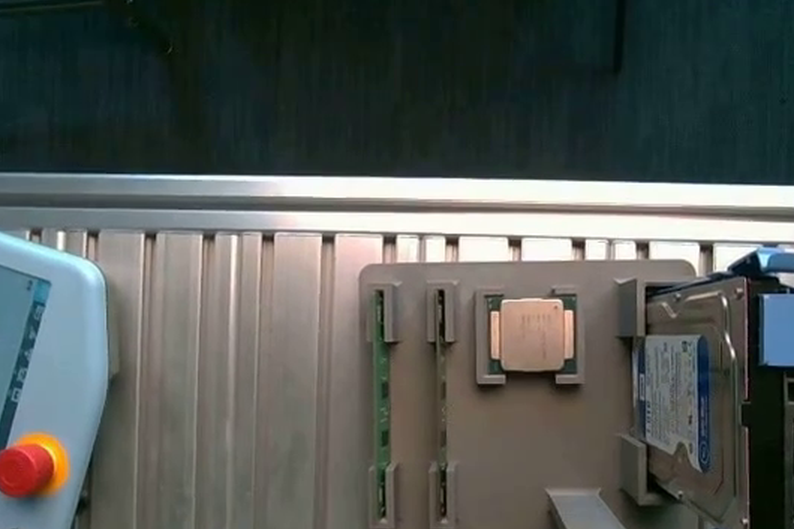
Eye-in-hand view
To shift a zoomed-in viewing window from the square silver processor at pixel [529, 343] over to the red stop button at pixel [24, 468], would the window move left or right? left
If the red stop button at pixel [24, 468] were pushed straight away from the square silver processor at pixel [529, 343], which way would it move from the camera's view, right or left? left
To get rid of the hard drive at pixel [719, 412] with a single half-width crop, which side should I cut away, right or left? right
